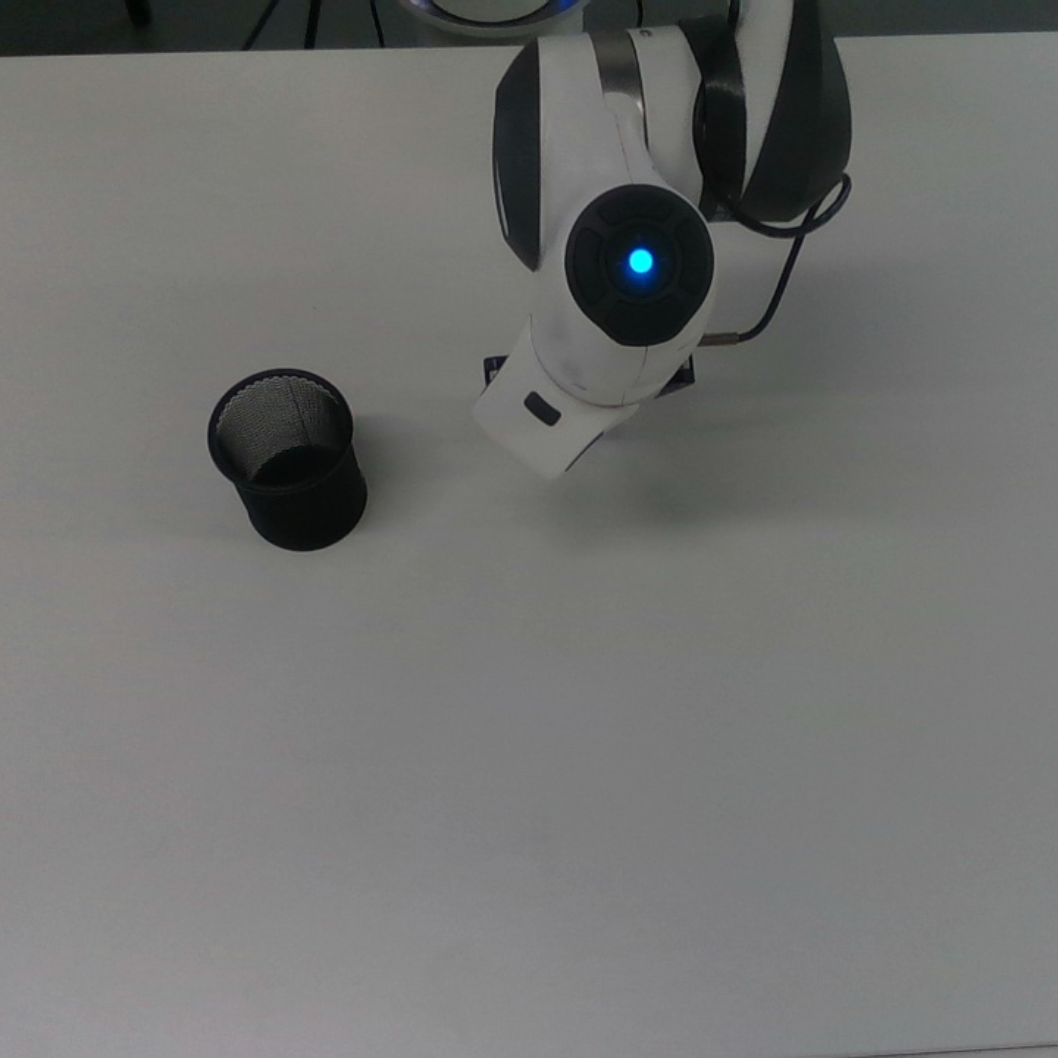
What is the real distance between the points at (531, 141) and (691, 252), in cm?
10.1
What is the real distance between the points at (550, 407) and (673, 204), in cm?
16.8
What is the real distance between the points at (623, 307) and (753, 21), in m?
0.17
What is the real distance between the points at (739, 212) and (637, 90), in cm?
8.5
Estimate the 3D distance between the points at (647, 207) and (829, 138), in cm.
11.8
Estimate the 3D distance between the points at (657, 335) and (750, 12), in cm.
18.0
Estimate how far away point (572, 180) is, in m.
0.60
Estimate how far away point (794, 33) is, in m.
0.64
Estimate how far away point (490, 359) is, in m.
0.84
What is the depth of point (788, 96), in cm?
63.3
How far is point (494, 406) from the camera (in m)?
0.73
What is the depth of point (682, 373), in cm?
85.3
